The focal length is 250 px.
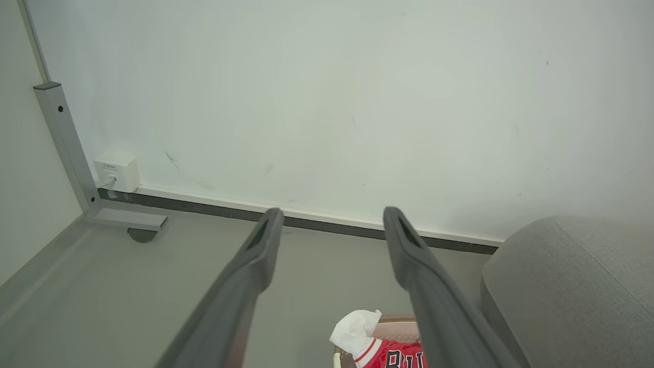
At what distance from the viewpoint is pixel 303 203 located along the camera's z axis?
77.9 centimetres

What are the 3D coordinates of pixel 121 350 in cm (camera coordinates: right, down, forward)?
(-39.7, 29.9, 45.5)

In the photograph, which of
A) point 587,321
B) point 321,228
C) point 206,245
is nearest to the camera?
point 587,321

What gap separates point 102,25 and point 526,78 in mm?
976

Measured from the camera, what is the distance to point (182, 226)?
2.427 ft

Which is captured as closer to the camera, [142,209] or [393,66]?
[393,66]

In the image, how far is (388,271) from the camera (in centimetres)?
75.0

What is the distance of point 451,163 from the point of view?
0.701 metres

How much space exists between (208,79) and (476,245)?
0.973 meters

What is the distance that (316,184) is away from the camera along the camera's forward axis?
0.740 m

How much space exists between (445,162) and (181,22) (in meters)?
0.728

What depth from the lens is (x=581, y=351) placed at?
383 mm

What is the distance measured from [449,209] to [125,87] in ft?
3.141

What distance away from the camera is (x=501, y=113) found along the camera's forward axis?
2.038ft

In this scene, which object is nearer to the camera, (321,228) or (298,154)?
(298,154)

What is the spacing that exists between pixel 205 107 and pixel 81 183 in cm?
33.4

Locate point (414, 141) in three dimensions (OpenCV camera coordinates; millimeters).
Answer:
(233, -144, 666)

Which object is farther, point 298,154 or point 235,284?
point 298,154

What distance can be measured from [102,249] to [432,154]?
0.915m

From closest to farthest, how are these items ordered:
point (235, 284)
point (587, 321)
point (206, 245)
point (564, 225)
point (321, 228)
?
point (235, 284), point (587, 321), point (564, 225), point (206, 245), point (321, 228)

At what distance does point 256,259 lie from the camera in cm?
8.2

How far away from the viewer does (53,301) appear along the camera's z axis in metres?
0.496

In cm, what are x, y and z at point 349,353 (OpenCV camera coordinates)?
(3.5, 25.3, 39.1)
